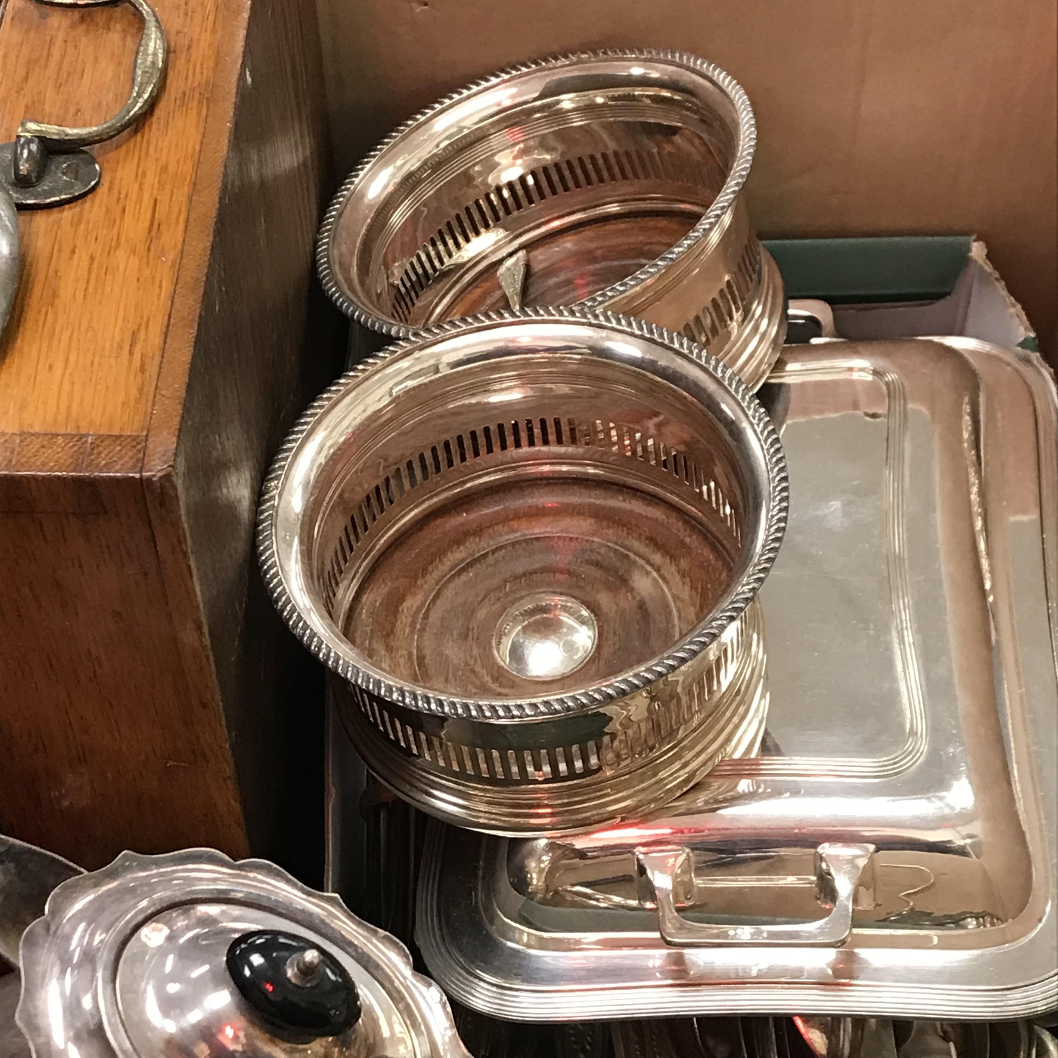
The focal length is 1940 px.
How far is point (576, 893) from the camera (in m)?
0.63
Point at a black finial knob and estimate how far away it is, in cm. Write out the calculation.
Location: (293, 985)
Edges: (231, 944), (353, 1024)
Size in the image = sqrt((353 - 231)^2 + (1024 - 944)^2) = 146 px
Real size ≈ 3.7 cm
Distance from the camera = focal length * real size / size in the image = 1940 * 3.7 / 146 = 49.2 cm
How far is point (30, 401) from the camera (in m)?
0.53
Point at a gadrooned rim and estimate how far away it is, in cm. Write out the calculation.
Location: (557, 700)
Edges: (269, 586), (785, 476)
Size in the image = sqrt((785 - 269)^2 + (586 - 476)^2) = 528 px
Real size ≈ 15.9 cm
Distance from the camera = focal length * real size / size in the image = 1940 * 15.9 / 528 = 58.4 cm
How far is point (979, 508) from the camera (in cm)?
71.7
